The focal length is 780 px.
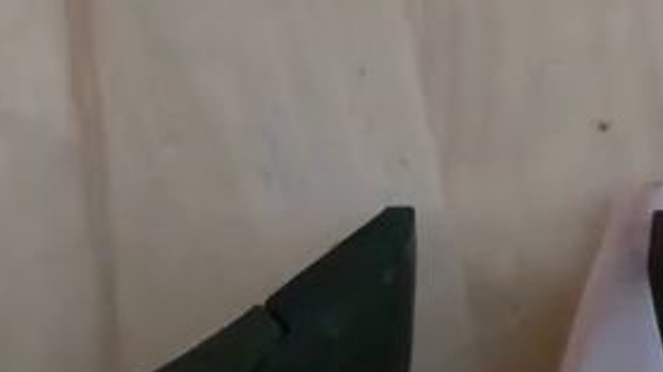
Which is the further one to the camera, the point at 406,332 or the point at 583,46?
the point at 583,46

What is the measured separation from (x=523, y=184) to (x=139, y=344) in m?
0.056

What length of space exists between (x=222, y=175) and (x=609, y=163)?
57mm

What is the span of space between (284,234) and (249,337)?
3.6 centimetres

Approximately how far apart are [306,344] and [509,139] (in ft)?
0.183

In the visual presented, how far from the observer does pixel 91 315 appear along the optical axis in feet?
0.335

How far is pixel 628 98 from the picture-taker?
0.382 ft

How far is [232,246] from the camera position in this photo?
0.346ft

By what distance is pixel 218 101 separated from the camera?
0.355 ft

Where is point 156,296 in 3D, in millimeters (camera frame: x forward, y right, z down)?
(103, -21, 14)

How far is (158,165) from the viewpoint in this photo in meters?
0.106

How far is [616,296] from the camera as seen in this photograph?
110 mm

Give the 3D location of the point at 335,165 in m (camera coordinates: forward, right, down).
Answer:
(0.109, 0.001, -0.003)

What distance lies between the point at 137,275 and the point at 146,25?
33 mm

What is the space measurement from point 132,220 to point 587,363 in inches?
2.55

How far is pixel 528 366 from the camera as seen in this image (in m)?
0.107

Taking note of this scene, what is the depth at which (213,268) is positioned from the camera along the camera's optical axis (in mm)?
105

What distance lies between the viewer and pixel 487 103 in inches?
4.46

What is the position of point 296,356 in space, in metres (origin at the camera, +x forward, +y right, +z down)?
(0.067, -0.003, 0.014)
